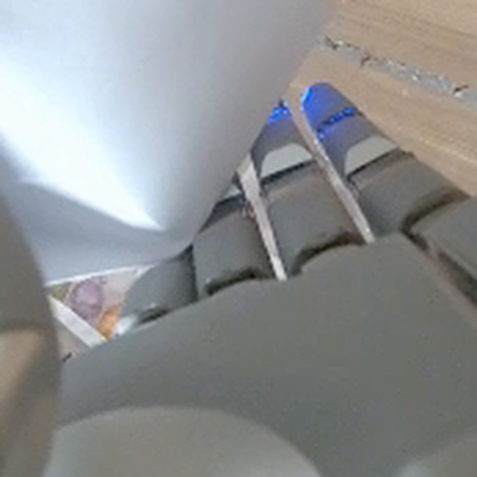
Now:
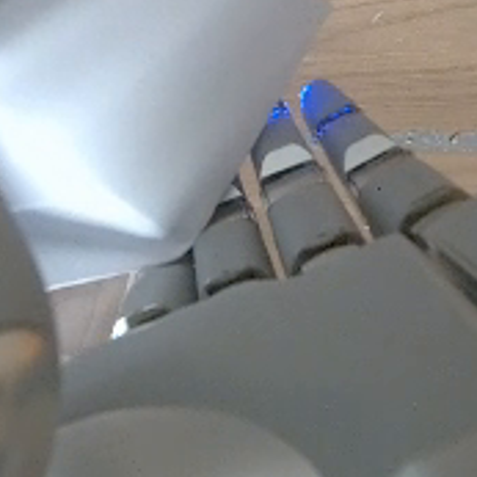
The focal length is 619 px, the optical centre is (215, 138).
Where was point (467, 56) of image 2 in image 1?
out of view
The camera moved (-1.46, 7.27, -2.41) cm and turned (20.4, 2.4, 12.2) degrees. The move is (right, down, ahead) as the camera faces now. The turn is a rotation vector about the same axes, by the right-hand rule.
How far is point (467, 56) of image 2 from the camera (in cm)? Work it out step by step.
Same point in image 1: out of view, so can't triangulate
Depth ≈ 32.0 cm
